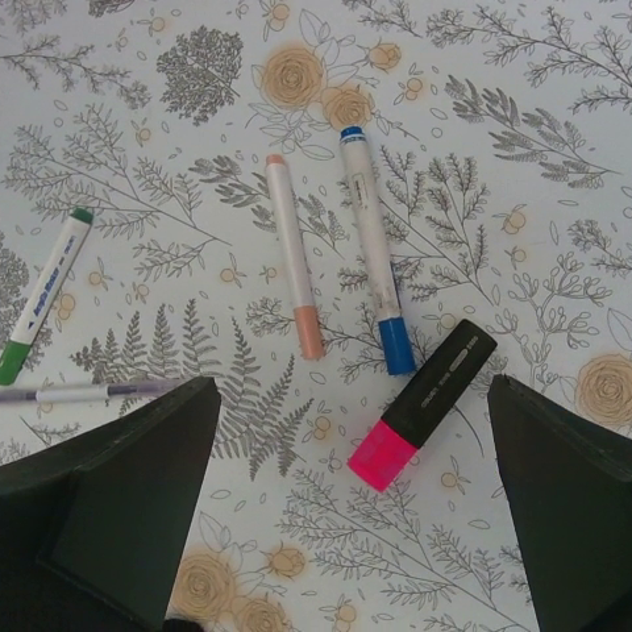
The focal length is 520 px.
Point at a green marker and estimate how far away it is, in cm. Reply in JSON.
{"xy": [77, 227], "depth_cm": 31.9}
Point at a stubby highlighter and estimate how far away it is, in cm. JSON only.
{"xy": [431, 394], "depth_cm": 28.0}
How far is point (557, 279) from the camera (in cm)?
28.8
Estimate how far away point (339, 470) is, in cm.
30.0
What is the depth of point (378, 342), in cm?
30.0
